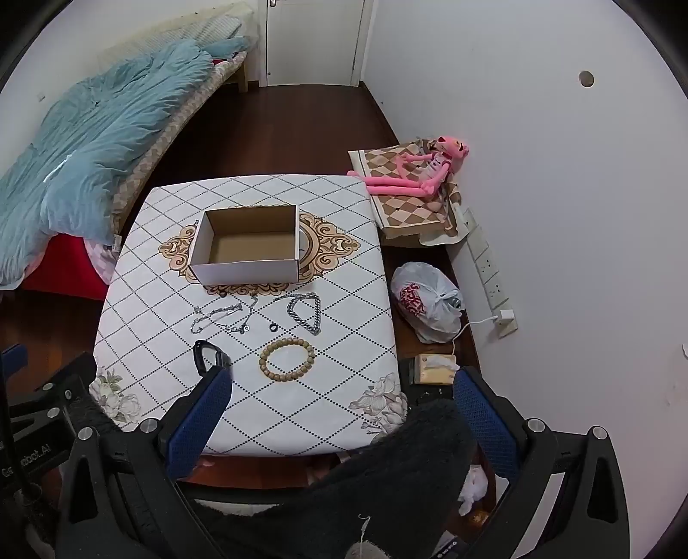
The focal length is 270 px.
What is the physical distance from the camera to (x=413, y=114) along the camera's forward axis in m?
1.117

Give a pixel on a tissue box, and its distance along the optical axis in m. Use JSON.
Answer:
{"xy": [434, 368], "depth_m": 0.770}

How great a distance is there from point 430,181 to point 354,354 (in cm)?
66.9

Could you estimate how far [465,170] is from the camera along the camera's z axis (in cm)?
80.4

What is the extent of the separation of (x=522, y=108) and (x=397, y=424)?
0.818 meters

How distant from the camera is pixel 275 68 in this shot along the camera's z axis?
171.0cm

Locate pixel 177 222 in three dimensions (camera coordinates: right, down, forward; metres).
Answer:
(-0.366, -0.156, 0.494)

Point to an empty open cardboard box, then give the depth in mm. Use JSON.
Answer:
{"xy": [245, 269], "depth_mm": 403}

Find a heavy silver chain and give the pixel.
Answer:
(305, 316)

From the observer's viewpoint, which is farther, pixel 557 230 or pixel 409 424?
pixel 557 230

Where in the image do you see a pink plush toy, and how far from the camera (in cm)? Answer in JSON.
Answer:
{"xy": [435, 167], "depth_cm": 83.7}

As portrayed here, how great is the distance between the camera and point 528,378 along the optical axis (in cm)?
56.8

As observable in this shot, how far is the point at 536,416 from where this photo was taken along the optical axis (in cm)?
51.3

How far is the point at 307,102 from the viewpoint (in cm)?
171.8

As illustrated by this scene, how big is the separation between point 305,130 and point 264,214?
1.361 m

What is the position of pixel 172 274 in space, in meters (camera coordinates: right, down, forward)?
(-0.326, -0.034, 0.436)

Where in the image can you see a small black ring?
(273, 328)

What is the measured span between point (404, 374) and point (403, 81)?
152.1cm

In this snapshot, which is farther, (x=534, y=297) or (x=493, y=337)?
(x=493, y=337)

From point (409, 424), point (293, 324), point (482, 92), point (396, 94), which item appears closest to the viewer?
point (409, 424)

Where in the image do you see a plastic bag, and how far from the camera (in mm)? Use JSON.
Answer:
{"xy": [426, 301], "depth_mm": 775}

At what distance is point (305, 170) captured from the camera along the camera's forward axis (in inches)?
50.31

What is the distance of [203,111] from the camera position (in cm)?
157.6
